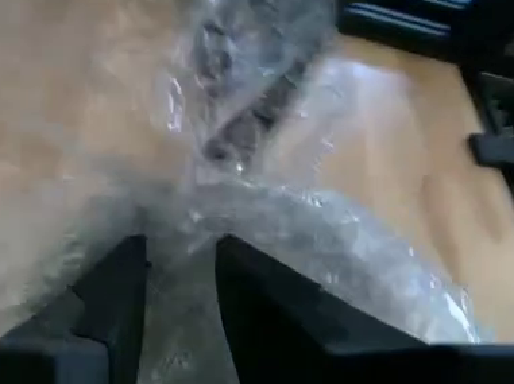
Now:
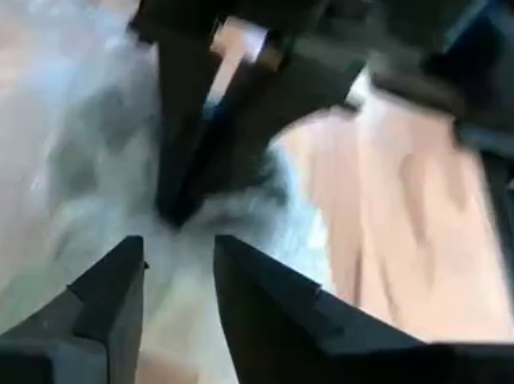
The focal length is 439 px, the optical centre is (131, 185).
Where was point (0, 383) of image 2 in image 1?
on the gripper
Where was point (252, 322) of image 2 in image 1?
on the gripper
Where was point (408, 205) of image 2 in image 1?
[447, 246]
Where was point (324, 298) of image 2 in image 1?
on the gripper
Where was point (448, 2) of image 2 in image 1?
moved
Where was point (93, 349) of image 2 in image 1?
on the gripper
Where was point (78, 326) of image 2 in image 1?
on the gripper
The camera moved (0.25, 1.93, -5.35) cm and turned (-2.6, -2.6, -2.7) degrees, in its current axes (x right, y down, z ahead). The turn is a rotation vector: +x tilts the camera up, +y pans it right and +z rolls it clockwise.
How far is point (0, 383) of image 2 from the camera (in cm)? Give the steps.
Same point in image 1: it moves with the camera, so can't triangulate
Depth ≈ 3.5 cm
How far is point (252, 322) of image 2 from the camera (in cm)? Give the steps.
Same point in image 1: it moves with the camera, so can't triangulate
Depth ≈ 7.8 cm
